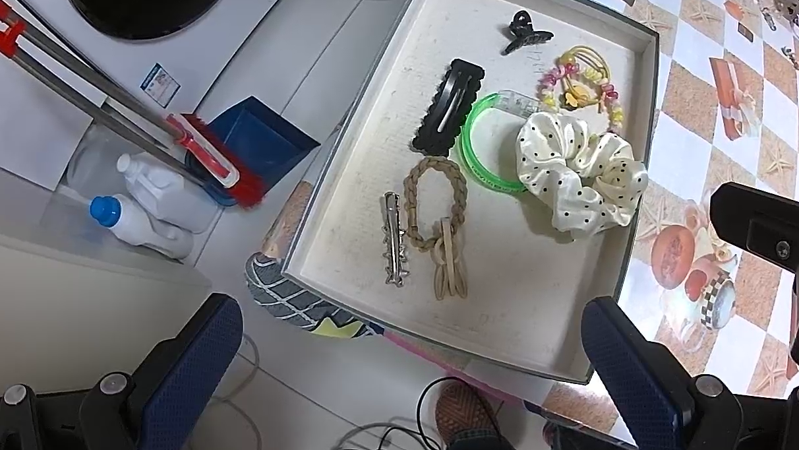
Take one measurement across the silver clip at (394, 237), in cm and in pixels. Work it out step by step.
Real span ~ 6.6 cm
Endpoints: (392, 191), (397, 286)
Apparent span = sqrt((397 - 392)**2 + (286 - 191)**2) = 95 px
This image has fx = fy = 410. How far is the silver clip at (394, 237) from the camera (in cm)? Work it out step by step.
Distance from the camera = focal length * real span / apparent span = 410 * 6.6 / 95 = 28.5 cm
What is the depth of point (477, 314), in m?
0.269
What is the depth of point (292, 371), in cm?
79.1
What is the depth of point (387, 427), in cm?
74.8
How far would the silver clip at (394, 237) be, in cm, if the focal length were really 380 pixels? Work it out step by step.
Distance from the camera = focal length * real span / apparent span = 380 * 6.6 / 95 = 26.4 cm
